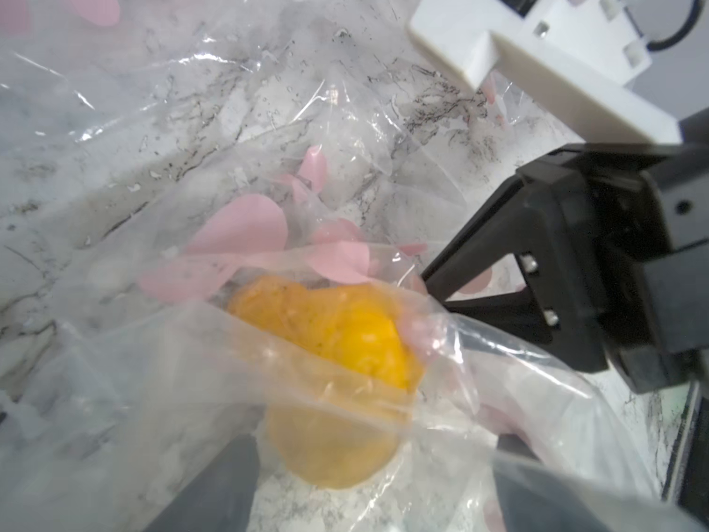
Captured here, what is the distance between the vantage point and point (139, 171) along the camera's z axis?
5.79 inches

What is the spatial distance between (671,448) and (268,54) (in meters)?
0.41

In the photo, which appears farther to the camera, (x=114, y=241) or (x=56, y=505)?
(x=114, y=241)

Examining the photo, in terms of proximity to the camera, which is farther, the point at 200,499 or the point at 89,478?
the point at 89,478

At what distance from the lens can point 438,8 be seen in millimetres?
84

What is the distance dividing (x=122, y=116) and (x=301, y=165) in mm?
82

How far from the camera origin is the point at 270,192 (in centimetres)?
16.9

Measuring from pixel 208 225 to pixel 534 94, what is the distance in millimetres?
141

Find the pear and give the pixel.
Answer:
[345,342]

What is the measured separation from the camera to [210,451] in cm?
13.0

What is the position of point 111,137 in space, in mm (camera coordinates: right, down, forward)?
(-108, -53, 146)

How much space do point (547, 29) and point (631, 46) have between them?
0.089 ft

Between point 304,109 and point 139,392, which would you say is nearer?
point 139,392

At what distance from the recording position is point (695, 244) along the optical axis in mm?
69

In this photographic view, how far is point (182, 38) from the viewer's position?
0.17 metres

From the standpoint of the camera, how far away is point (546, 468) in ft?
0.24

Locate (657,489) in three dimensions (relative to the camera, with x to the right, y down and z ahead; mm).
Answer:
(233, 160, 226)

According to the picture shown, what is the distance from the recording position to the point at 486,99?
0.876 ft
